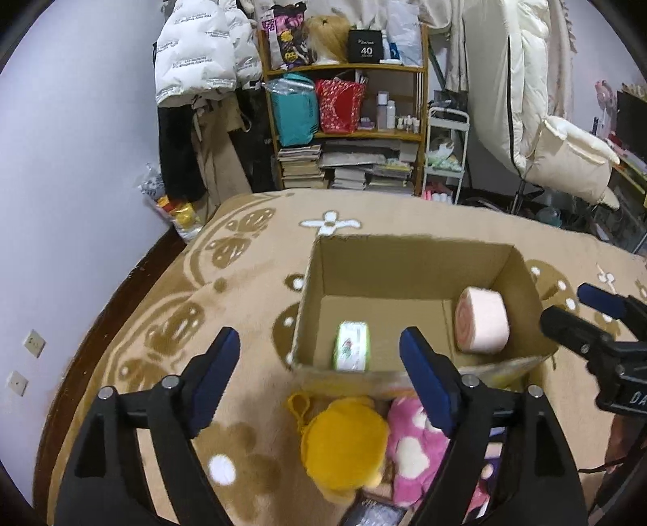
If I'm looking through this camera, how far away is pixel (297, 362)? 17.6cm, roughly.
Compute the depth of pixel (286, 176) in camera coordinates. I'd say 113.3cm.
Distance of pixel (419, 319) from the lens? About 30.0cm from the camera.
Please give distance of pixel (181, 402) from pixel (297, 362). My estimate is 12.1cm.
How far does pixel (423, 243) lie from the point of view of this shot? Approximately 25.0cm.
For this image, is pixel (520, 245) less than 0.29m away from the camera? no
